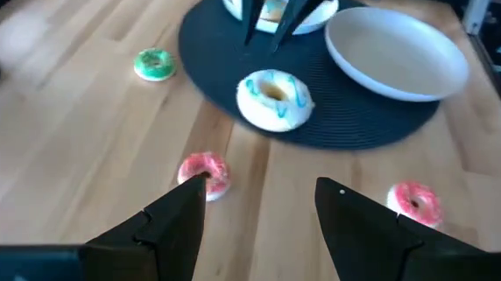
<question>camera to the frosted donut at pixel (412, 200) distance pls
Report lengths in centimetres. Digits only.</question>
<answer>27.4</answer>
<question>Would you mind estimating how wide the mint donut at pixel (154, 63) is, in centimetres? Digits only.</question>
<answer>4.7</answer>
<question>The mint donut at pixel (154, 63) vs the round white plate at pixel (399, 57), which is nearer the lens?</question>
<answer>mint donut</answer>
